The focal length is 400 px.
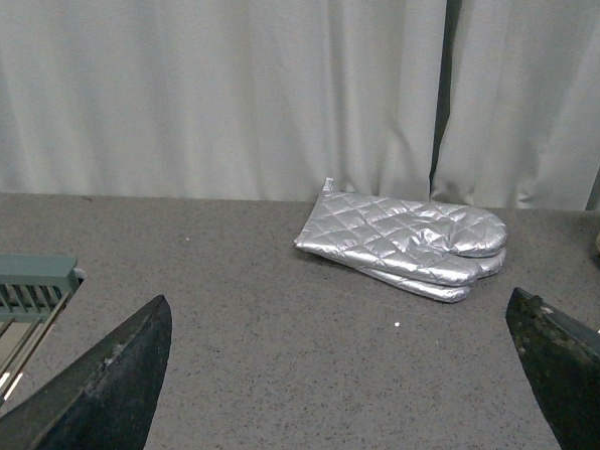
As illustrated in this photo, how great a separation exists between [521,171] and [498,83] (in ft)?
0.535

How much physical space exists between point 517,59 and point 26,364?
2.294ft

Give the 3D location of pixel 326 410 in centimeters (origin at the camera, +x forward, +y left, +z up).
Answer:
(35.8, -2.4, -16.7)

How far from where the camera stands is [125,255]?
0.536 m

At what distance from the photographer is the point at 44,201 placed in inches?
25.26

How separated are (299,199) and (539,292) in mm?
363

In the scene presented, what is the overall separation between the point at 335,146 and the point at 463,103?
189mm

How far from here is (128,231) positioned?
0.582 m

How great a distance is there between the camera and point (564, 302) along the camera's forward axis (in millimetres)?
489

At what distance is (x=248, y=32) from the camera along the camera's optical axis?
1.732ft

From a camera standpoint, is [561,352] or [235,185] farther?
[235,185]

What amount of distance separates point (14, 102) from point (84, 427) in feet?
2.238

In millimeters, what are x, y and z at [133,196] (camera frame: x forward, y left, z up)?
(661, 275, 46)

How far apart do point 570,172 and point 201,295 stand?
0.586m

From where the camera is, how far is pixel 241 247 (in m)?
0.556

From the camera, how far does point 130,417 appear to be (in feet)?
0.255

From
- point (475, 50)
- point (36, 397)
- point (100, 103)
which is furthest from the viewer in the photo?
point (100, 103)

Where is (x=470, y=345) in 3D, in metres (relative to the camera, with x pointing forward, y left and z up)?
(0.427, -0.183, -0.129)

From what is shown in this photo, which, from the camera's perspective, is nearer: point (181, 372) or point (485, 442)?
point (485, 442)

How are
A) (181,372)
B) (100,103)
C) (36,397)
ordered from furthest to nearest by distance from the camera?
(100,103) > (181,372) > (36,397)

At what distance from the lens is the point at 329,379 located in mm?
385

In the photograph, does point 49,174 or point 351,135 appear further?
point 49,174

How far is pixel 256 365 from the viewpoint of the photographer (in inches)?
15.58
